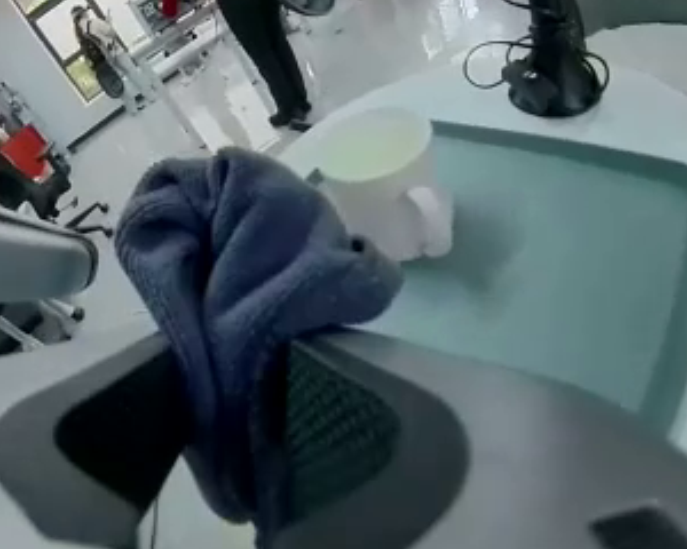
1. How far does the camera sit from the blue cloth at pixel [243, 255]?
The camera is 9.3 centimeters from the blue cloth at pixel [243, 255].
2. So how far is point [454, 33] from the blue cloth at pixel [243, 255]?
My estimate is 231.3 centimeters.
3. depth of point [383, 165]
About 21.3 centimeters from the camera.
